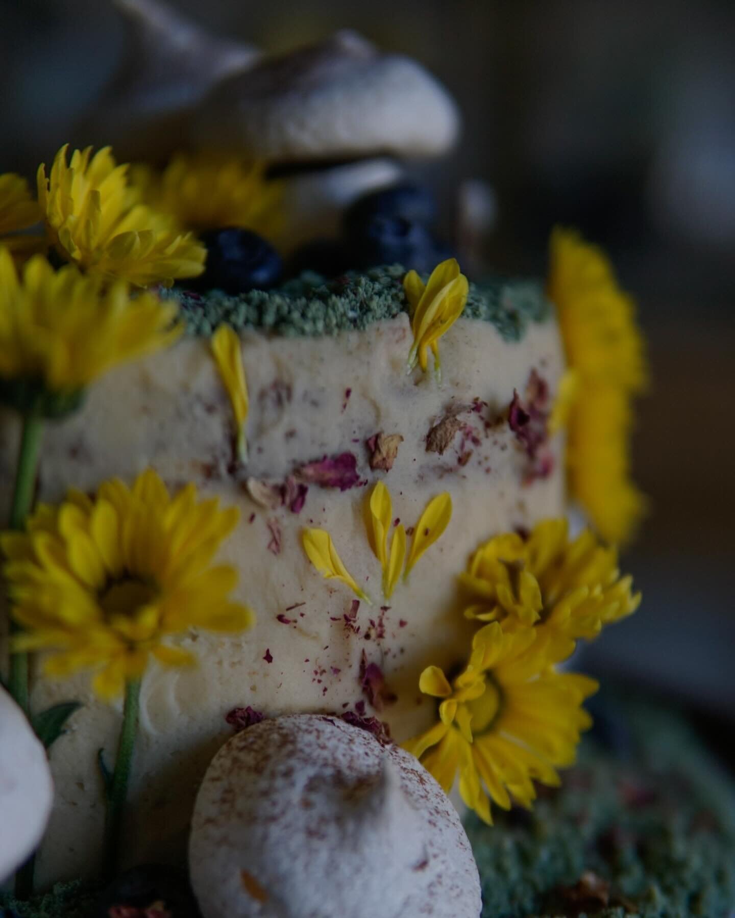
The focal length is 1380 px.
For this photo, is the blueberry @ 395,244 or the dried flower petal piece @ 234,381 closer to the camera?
the dried flower petal piece

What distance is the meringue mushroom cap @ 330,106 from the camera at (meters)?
0.241 meters

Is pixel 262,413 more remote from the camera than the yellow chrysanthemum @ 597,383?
nope

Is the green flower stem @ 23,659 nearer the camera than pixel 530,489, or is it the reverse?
the green flower stem @ 23,659

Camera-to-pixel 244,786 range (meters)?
0.187 meters

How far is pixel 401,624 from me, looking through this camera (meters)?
0.212 meters

